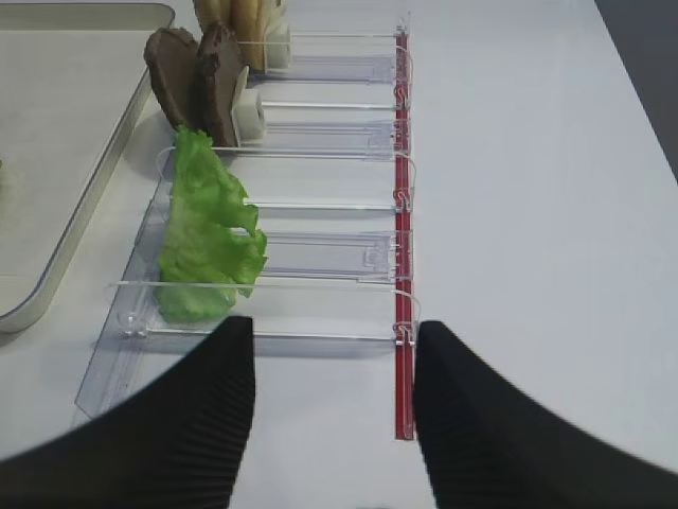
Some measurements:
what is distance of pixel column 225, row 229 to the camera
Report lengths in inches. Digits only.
11

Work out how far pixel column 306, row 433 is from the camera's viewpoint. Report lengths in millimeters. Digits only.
280

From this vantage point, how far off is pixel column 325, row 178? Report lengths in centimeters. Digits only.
40

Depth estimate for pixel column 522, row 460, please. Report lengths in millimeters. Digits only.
64

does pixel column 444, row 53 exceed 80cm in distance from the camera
no

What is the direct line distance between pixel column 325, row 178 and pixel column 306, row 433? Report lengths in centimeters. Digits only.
19

